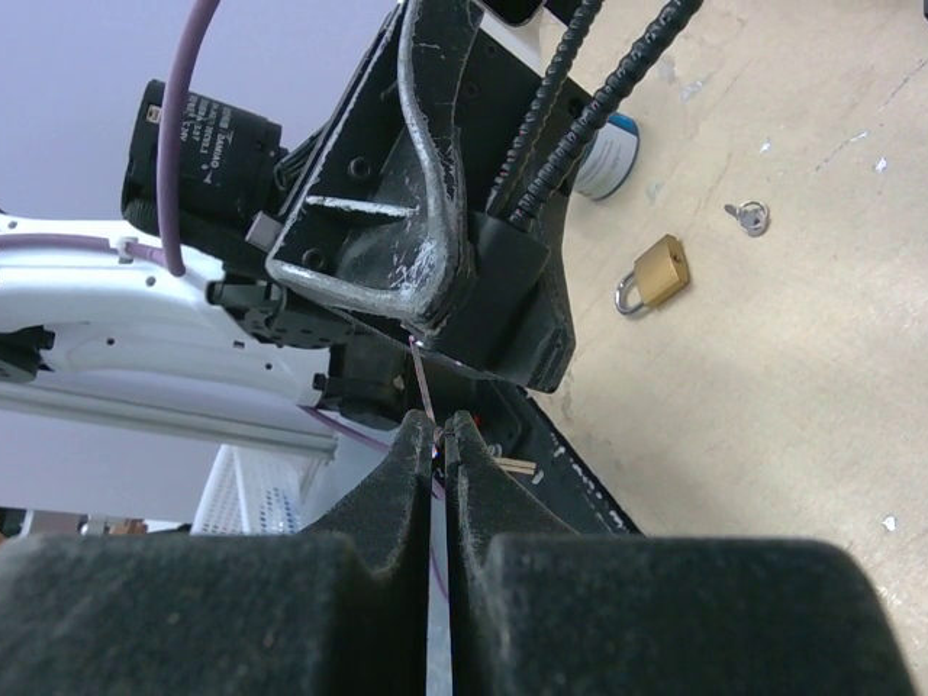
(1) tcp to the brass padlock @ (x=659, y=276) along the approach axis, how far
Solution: 8.0 inches along the approach axis.
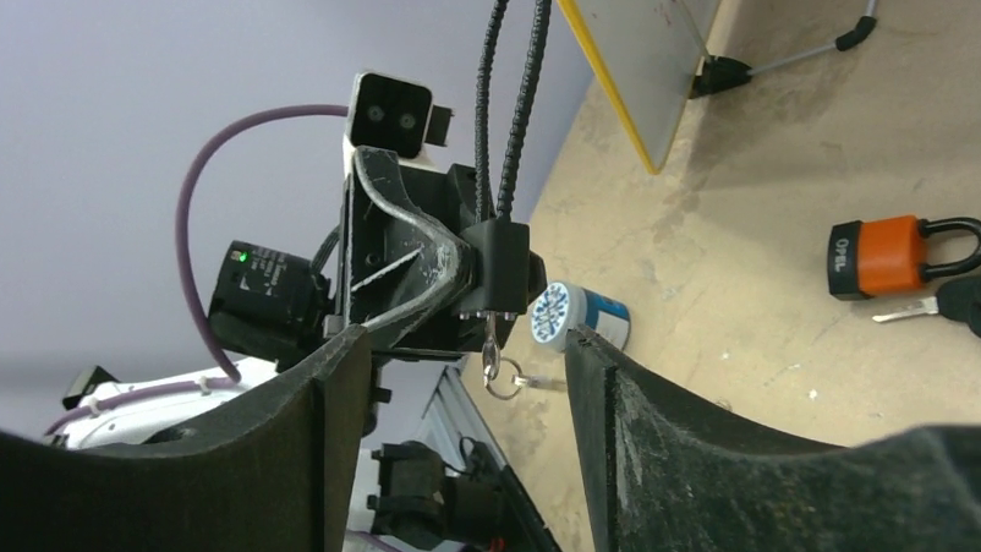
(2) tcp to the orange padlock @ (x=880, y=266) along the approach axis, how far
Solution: 4.1 inches along the approach axis.
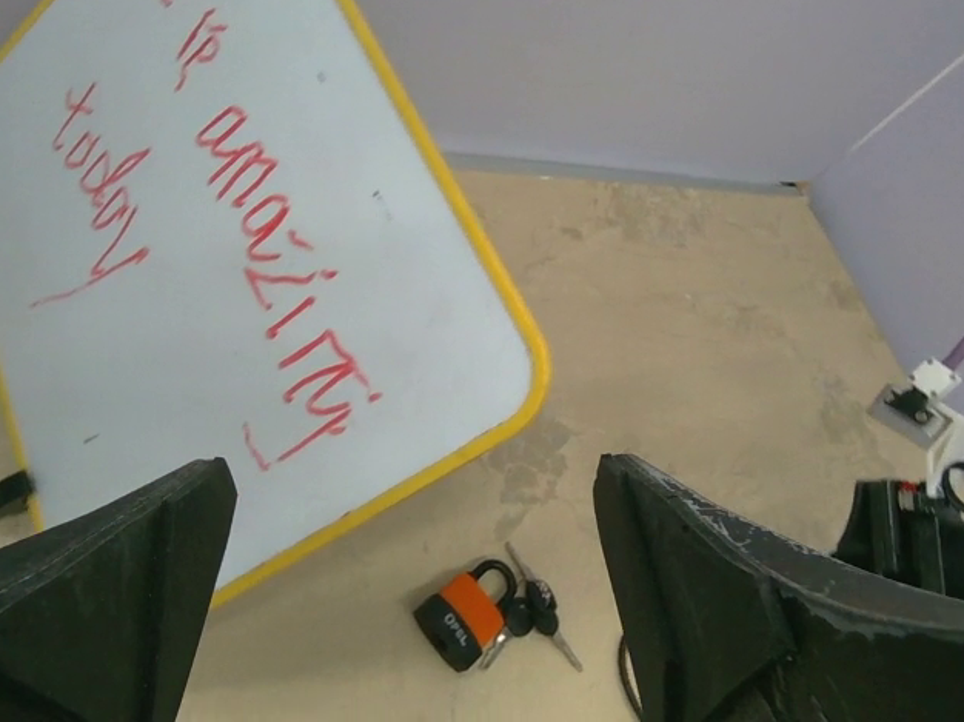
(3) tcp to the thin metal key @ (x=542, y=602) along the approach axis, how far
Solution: 3.7 inches along the approach axis.
